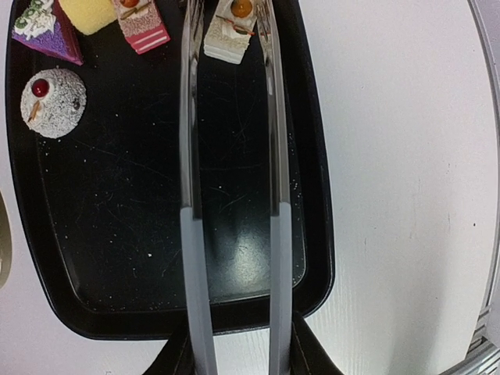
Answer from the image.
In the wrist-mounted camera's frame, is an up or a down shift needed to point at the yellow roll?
The gripper should go up.
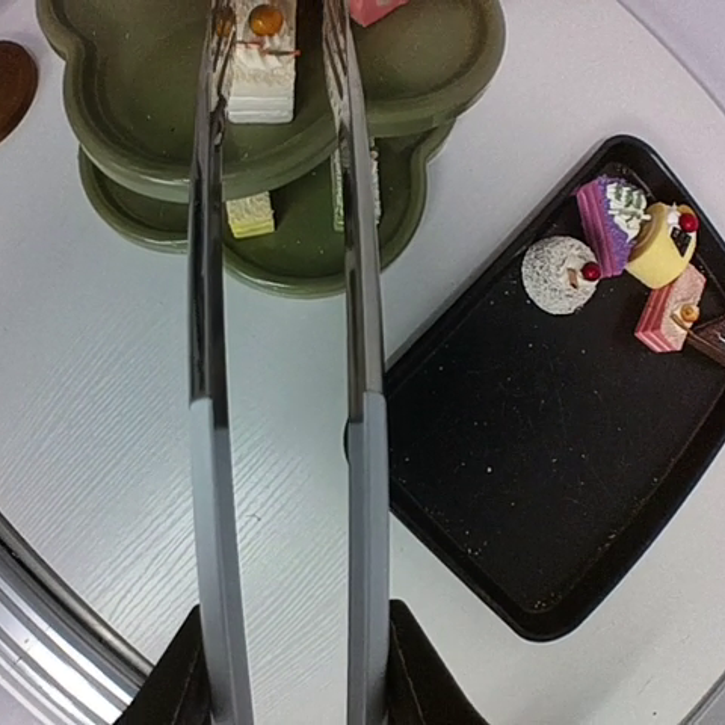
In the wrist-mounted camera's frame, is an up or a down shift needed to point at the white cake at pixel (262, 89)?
The gripper should go up.
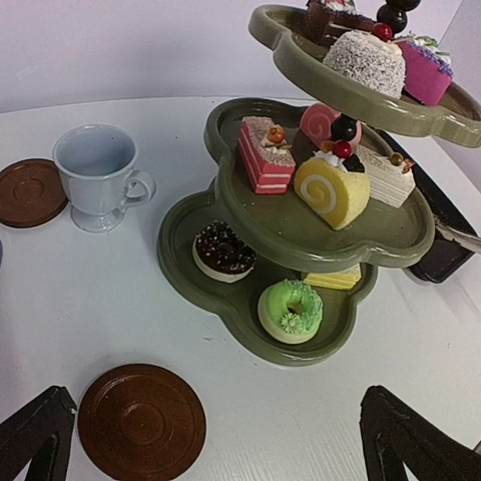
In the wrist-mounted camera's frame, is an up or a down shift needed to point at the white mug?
The gripper should go up.
